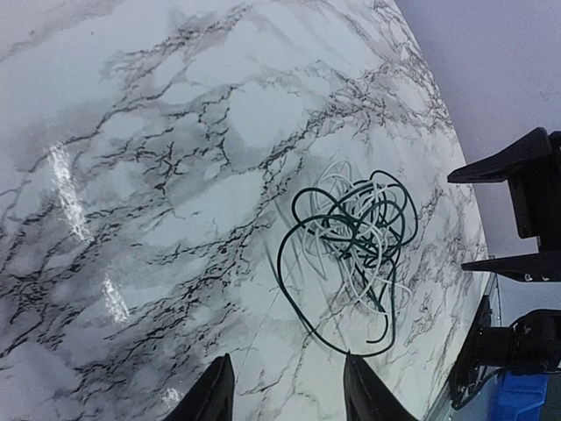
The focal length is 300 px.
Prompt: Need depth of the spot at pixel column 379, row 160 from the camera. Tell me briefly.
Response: Roughly 249 mm from the viewpoint.

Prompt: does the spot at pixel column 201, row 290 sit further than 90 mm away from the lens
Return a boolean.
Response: True

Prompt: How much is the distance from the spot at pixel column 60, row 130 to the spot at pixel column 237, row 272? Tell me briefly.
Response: Roughly 112 mm in a straight line.

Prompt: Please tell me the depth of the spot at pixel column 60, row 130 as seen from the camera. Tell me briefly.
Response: About 102 mm.

